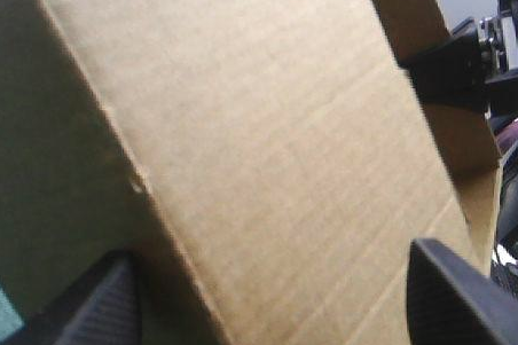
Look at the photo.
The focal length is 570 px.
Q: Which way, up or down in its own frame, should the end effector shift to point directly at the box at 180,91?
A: up
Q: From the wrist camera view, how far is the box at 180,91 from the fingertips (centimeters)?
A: 4.6 centimeters
